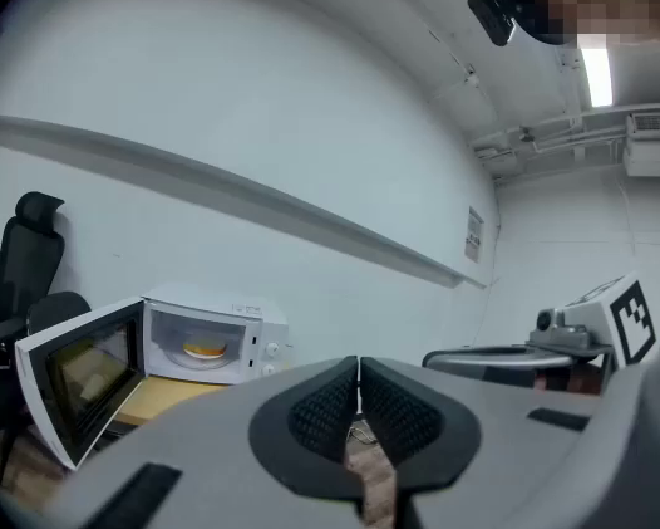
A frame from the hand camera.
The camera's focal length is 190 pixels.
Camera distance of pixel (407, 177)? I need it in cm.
Close to 124.5 centimetres.
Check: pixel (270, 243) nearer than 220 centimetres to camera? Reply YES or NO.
YES.
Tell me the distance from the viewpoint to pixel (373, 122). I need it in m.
About 1.099 metres from the camera.
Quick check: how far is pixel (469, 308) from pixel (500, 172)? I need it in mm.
Straight line: 2072 millimetres.
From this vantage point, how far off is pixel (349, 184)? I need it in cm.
Around 103.9 centimetres.
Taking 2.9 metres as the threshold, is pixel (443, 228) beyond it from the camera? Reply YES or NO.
NO.
